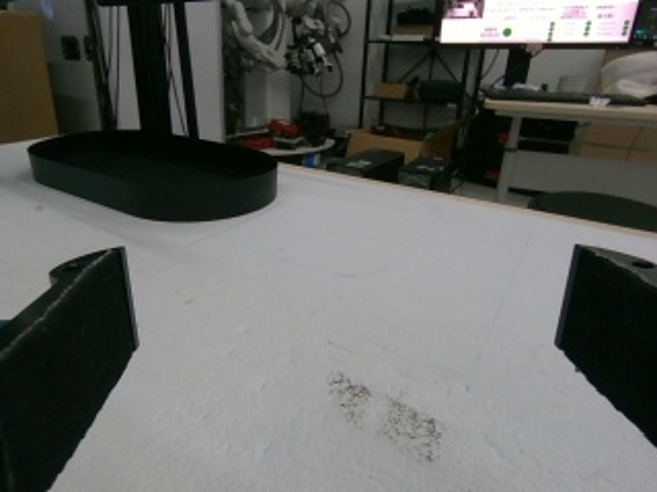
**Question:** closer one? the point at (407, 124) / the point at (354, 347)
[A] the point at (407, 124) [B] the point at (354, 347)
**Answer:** B

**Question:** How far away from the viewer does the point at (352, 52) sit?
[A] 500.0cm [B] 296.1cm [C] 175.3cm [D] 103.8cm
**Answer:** B

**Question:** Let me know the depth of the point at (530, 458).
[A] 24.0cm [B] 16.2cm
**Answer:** B

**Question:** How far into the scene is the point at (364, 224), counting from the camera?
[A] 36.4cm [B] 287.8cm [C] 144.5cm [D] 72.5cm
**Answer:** A

